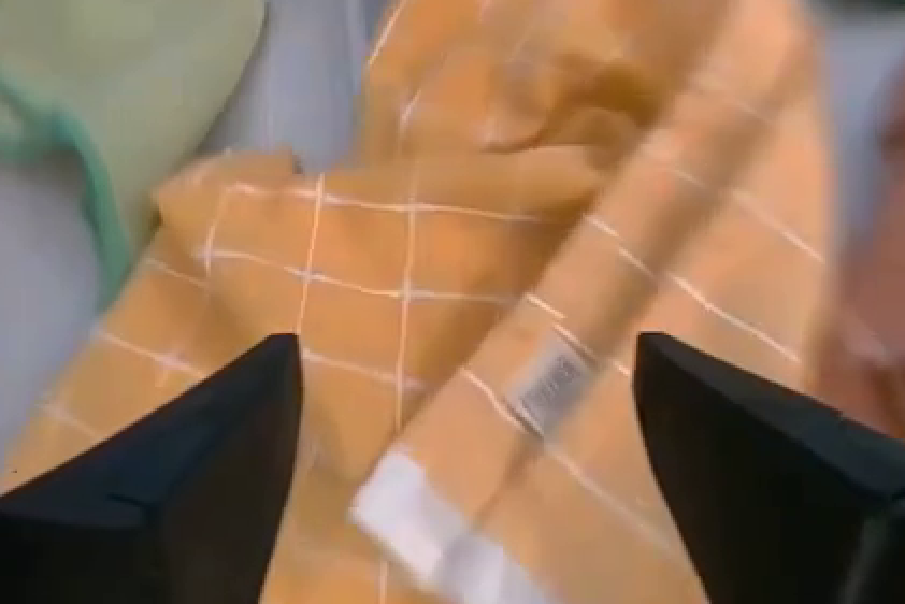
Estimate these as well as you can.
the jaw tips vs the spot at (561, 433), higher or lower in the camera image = higher
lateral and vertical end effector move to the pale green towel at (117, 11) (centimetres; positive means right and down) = -14, -4
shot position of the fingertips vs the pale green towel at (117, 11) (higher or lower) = lower
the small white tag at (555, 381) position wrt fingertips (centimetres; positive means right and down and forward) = +4, +6, +9
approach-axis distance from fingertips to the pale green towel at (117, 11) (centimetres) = 24
